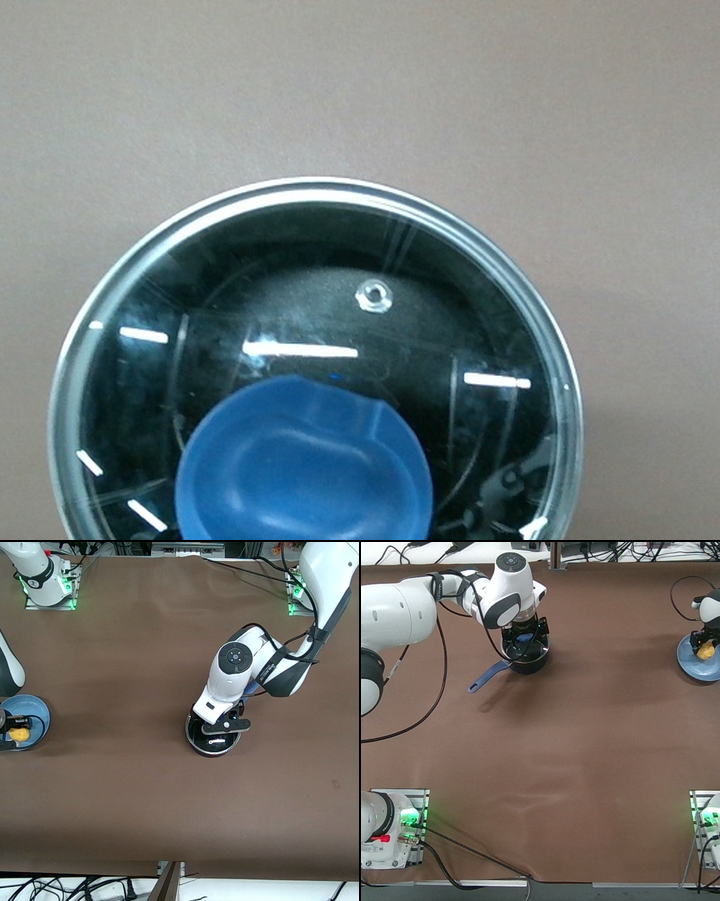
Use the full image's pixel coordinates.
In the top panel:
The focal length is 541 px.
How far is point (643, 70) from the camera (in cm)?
25.4
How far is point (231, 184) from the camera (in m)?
0.25
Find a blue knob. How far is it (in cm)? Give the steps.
Location: (302, 487)
Edges: (180, 462), (427, 533)
Size in pixels = √((427 - 180)² + (533 - 462)²) = 257 px
Actual size ≈ 6.1 cm
Depth = focal length × actual size / size in pixels = 541 × 6.1 / 257 = 12.8 cm
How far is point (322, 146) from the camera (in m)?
0.25
